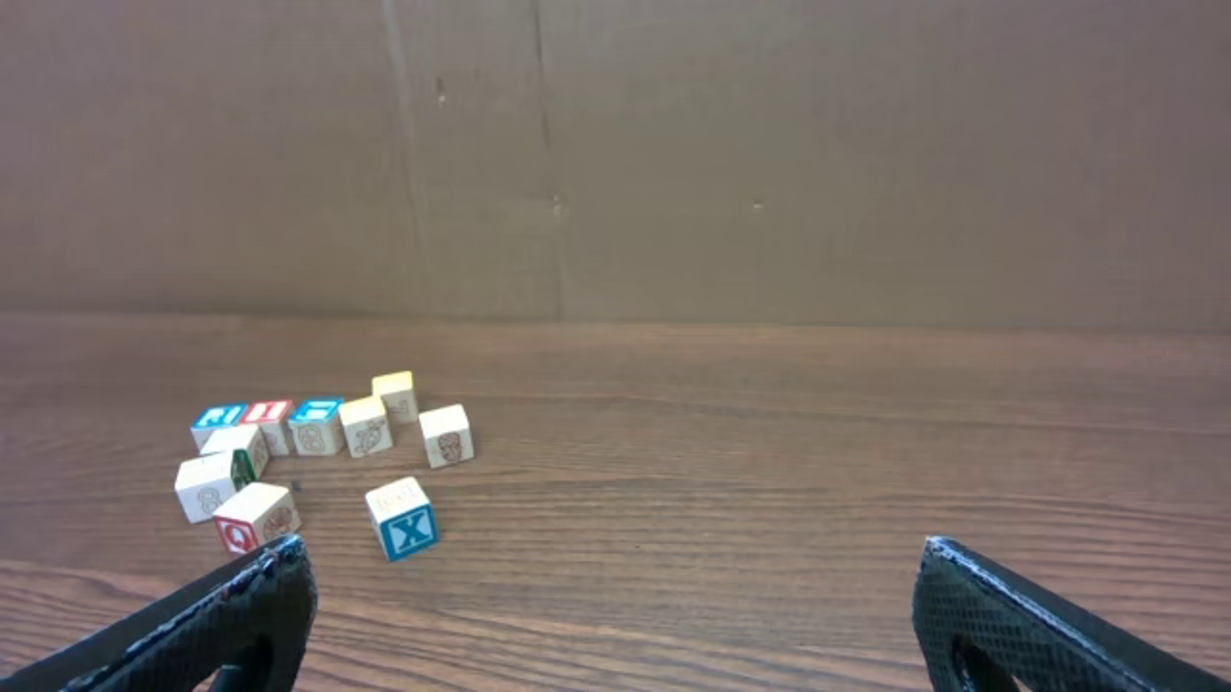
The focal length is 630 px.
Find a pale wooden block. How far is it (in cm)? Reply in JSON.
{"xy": [447, 425], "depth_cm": 42.9}
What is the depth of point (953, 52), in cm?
49.8
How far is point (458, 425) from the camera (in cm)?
42.9
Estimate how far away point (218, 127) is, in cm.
65.0
